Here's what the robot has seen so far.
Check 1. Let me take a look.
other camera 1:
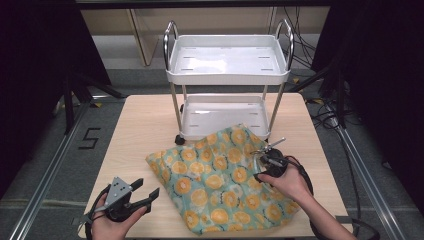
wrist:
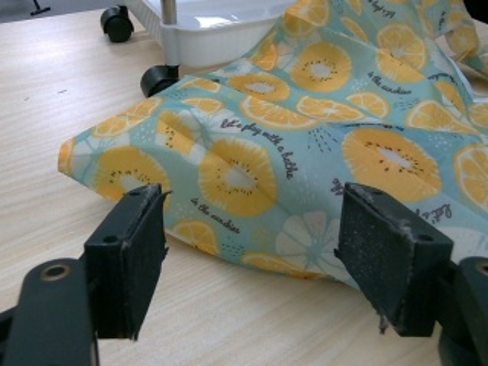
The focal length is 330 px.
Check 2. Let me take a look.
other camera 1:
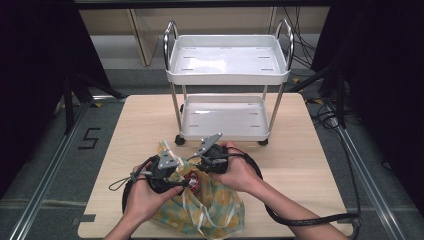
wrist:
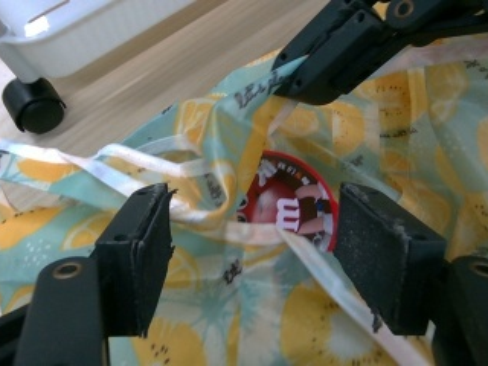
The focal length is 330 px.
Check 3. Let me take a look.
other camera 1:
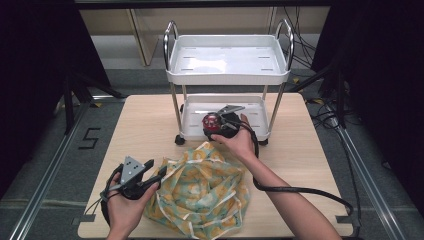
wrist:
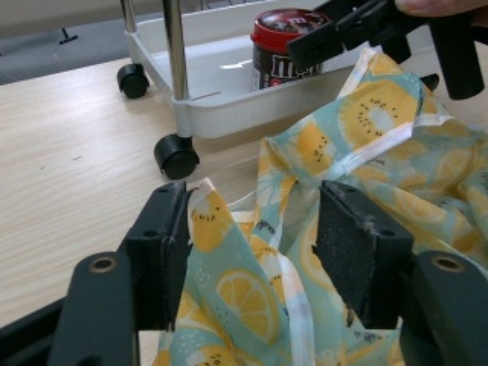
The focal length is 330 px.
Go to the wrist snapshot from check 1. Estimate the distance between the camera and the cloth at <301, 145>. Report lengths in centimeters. 16.9 cm
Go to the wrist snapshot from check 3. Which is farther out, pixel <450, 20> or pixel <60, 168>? Pixel <60, 168>
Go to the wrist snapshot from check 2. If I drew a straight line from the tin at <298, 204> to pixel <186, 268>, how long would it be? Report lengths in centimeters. 5.7 cm
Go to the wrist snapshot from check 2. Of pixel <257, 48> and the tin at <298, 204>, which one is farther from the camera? Pixel <257, 48>
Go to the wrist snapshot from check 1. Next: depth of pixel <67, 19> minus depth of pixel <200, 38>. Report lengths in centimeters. 16.6 cm
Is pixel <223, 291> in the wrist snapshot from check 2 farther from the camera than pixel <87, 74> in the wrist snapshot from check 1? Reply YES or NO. NO
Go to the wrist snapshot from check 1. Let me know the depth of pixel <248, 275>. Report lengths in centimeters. 20.1 cm
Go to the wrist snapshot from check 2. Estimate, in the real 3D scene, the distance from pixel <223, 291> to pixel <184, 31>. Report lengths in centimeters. 24.8 cm
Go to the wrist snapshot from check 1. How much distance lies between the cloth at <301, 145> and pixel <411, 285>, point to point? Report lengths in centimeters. 10.5 cm
